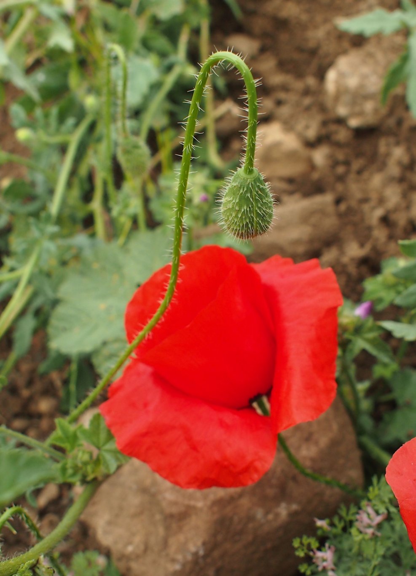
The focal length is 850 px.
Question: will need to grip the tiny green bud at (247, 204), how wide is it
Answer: 12 mm

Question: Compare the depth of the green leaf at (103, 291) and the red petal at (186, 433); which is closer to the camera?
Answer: The red petal is closest.

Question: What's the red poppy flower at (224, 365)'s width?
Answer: I'd estimate 66 mm.

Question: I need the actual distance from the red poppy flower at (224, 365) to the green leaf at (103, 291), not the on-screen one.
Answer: It's about 111 mm.

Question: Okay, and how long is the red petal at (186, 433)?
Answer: around 43 mm

